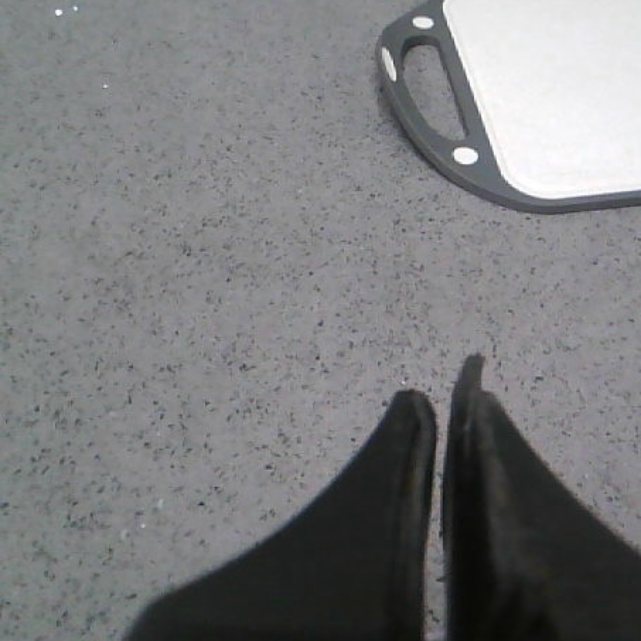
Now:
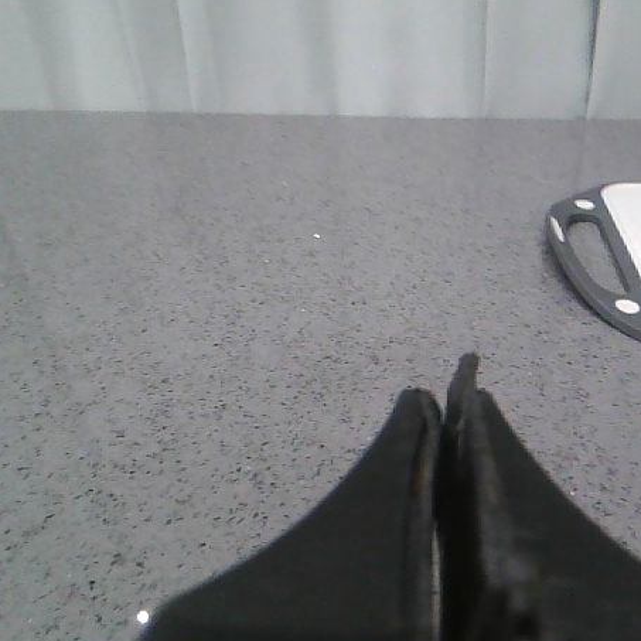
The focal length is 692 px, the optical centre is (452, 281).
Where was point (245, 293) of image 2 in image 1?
[22, 175]
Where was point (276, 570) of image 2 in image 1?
on the gripper
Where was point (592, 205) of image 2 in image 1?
[431, 24]
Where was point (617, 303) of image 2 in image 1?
[454, 152]
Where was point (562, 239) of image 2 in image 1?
[395, 78]
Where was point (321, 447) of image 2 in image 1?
[131, 366]
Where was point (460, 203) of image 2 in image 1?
[279, 27]
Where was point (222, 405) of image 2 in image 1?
[11, 329]
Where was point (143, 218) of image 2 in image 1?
out of view
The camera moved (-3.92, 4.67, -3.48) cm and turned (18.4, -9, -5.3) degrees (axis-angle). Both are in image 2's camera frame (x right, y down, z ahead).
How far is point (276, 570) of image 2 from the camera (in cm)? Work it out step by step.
Match in image 1: it moves with the camera, so can't triangulate
Estimated depth: about 6.5 cm
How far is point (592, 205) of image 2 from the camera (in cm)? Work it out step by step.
Match in image 1: (431, 24)
Lens distortion: small
Without the rotation = (431, 24) rotated by (-18.4, 9, 5.3) degrees = (552, 260)
Disparity in y = 260 - 205 = 55 px
Pixels from centre = 260 - 281 = -21 px
Depth = (focal length * move down - pixels from centre * move ahead) / disparity = (692 * 4.67 - (-21) * (-3.48)) / 55 = (3231.64 - 73.08) / 55 = 3158.56 / 55 = 57.4 cm
